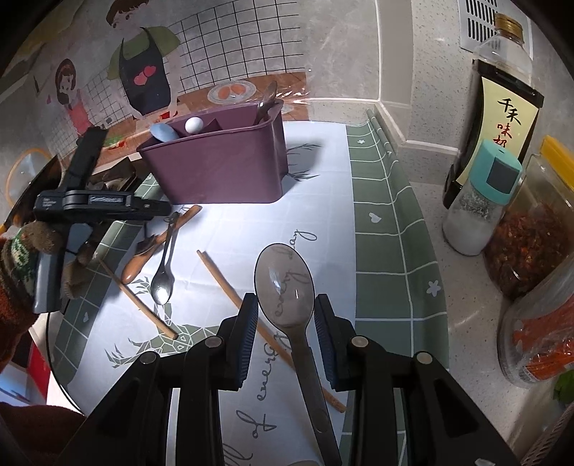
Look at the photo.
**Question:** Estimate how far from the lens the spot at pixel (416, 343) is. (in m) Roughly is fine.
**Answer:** I'd say 0.14 metres.

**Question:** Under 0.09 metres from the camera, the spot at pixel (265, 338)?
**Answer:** No.

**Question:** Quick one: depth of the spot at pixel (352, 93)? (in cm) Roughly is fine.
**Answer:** The camera is 36 centimetres from the spot at pixel (352, 93).

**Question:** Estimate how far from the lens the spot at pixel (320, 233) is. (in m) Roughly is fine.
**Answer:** Looks like 0.23 metres.

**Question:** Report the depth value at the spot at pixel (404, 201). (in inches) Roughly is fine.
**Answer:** I'd estimate 9 inches.

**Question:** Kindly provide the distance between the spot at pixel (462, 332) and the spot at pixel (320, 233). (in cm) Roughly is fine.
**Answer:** I'd say 18 centimetres.

